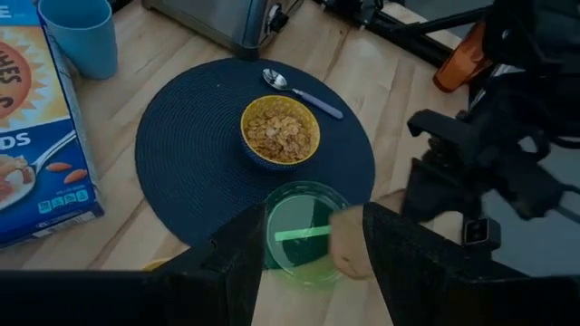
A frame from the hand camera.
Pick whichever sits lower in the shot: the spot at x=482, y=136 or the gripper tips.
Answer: The gripper tips are lower in the shot.
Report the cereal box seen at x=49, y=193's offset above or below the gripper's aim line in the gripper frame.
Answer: You'd move 8.0 cm down.
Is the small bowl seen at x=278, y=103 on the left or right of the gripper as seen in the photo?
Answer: Left for the small bowl seen at x=278, y=103.
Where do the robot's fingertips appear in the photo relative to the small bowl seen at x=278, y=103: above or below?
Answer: The robot's fingertips appear below the small bowl seen at x=278, y=103 in the photo.
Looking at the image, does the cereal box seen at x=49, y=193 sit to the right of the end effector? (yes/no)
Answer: No
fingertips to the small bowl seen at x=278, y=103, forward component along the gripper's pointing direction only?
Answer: 37.4 cm forward.
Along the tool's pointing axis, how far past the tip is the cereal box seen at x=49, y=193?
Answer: Roughly 18.8 cm.
